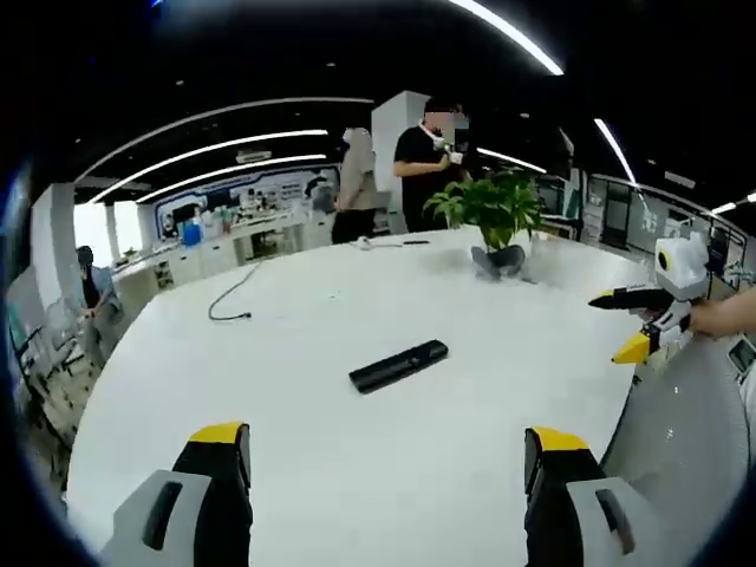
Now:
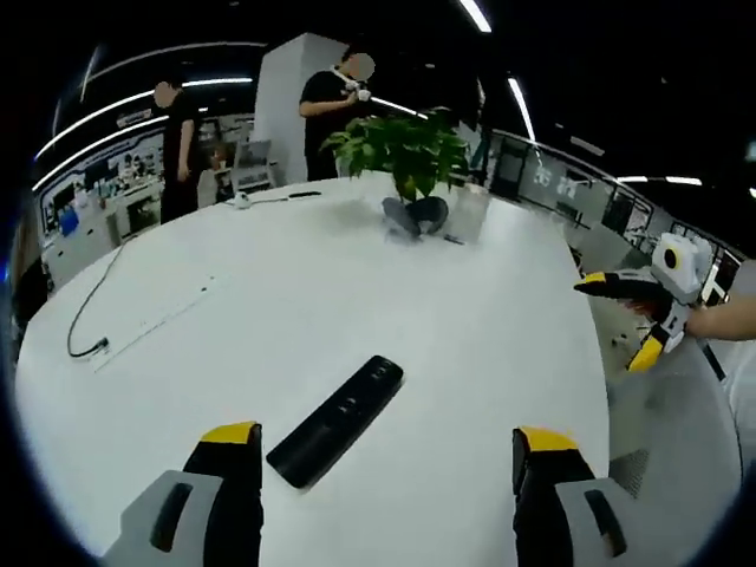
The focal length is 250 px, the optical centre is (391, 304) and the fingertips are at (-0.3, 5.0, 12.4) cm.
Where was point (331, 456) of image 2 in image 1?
[388, 381]
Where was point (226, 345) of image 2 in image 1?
[341, 327]
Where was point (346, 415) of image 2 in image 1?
[410, 364]
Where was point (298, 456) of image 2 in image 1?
[368, 376]
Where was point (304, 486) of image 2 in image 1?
[365, 392]
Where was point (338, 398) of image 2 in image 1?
[406, 355]
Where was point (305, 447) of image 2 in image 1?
[377, 373]
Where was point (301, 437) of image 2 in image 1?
[377, 368]
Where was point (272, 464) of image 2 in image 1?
[351, 377]
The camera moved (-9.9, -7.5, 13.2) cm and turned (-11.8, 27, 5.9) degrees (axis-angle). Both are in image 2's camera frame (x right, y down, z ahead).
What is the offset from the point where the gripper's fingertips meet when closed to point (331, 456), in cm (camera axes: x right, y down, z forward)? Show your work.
Same point in image 1: (388, 381)
Lens distortion: too large to triangulate
Depth ≈ 16.7 cm
Right of the camera ≈ -4.7 cm
Down from the camera ≈ 12.0 cm
From the fingertips = (right, down, depth) - fingertips = (-4.7, 12.0, 16.7) - (-0.3, 5.0, 12.4) = (-4.4, 7.0, 4.3) cm
Would closing now pinch that exact spot? no
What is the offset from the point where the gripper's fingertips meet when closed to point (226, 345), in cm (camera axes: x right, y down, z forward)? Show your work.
Same point in image 1: (341, 327)
Lens distortion: too large to triangulate
Depth ≈ 24.3 cm
Right of the camera ≈ -19.2 cm
Down from the camera ≈ 4.8 cm
From the fingertips = (right, down, depth) - fingertips = (-19.2, 4.8, 24.3) - (-0.3, 5.0, 12.4) = (-18.9, -0.2, 11.9) cm
Would closing now pinch that exact spot? no
